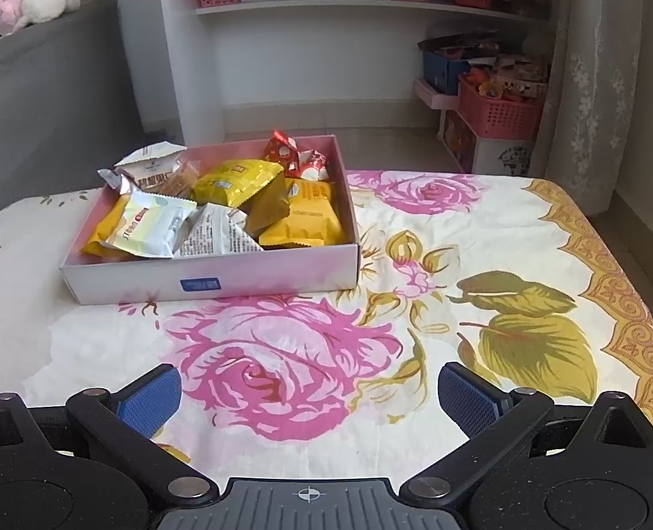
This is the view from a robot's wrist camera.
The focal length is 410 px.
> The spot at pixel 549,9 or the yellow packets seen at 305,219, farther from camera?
The spot at pixel 549,9 is the farther one.
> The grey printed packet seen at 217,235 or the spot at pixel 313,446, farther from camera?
The grey printed packet seen at 217,235 is the farther one.
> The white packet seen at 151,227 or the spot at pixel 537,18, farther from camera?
The spot at pixel 537,18 is the farther one.
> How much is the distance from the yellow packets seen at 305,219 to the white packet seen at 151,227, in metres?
Looks like 0.126m.
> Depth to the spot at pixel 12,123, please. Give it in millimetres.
Roughly 535mm from the viewpoint.
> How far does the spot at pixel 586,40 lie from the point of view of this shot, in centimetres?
Around 59.3cm.
